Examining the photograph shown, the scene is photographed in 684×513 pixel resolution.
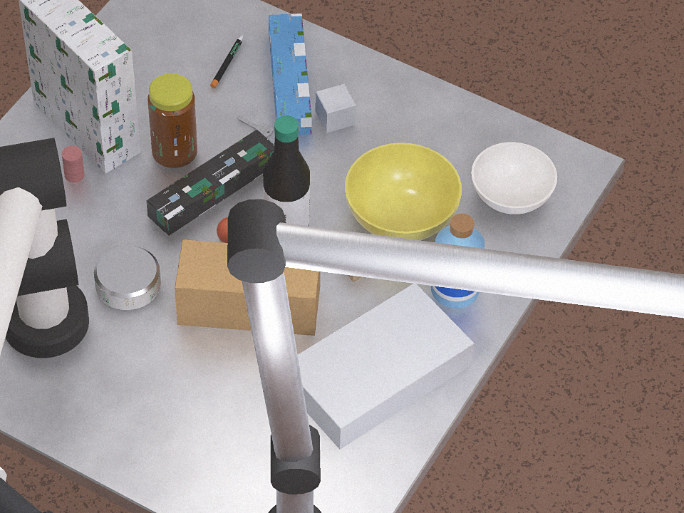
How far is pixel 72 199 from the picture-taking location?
2.760 m

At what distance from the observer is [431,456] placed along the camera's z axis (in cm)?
252.8

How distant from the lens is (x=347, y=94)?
282.9 centimetres

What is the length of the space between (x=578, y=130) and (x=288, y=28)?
3.374 feet

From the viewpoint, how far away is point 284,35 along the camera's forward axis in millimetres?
2905

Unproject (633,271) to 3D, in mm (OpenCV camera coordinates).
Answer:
(282, 15, 1989)

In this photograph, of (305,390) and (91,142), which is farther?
(91,142)

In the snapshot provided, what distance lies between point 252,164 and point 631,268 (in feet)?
2.871

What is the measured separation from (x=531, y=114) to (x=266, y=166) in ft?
4.270

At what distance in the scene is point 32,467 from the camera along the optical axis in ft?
10.932

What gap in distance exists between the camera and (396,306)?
260.4 centimetres

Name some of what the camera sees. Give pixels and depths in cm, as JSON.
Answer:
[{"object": "key", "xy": [260, 127], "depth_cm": 284.0}, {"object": "block", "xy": [335, 108], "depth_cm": 281.2}]

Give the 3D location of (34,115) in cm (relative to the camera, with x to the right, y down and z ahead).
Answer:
(-42.7, -19.7, 285.1)

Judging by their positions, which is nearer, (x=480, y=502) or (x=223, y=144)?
(x=223, y=144)

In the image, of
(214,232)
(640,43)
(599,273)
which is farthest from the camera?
(640,43)

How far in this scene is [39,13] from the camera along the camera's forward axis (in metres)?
2.685

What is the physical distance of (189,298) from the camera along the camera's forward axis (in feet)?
8.494

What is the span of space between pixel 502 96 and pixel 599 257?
0.408 metres
